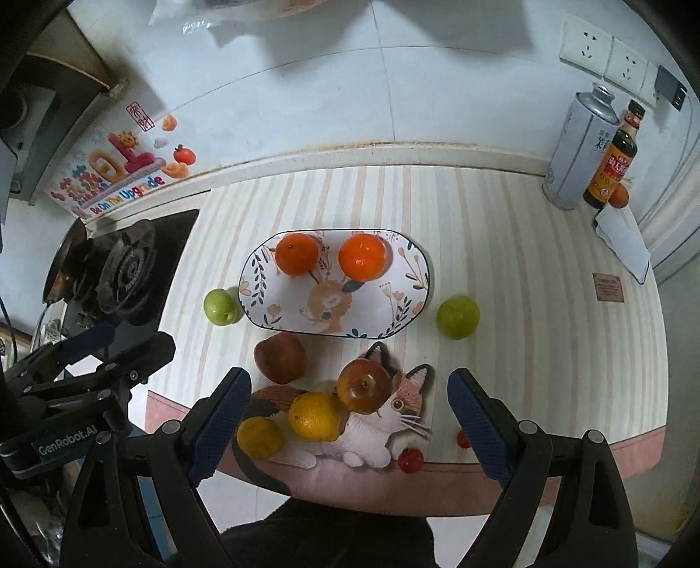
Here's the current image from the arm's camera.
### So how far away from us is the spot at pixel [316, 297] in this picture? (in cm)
38.6

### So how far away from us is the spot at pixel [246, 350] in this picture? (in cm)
38.8

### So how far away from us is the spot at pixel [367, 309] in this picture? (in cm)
36.3

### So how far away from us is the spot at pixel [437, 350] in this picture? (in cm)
33.2

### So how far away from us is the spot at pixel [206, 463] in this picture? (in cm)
6.7

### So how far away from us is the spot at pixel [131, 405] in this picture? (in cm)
39.7

